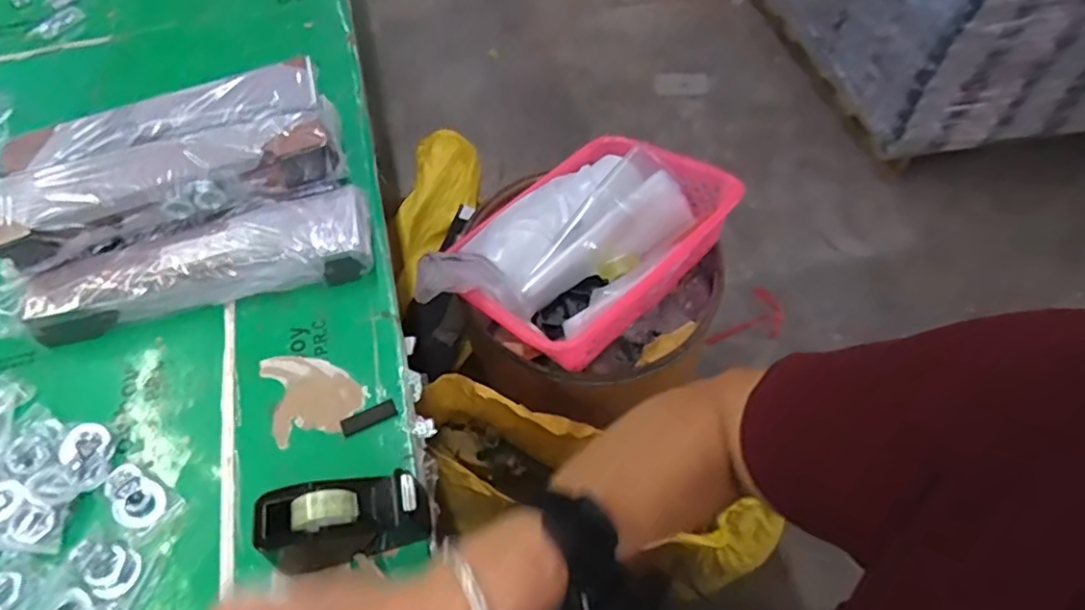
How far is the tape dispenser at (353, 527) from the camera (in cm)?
45.1
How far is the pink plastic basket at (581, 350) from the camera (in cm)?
79.6
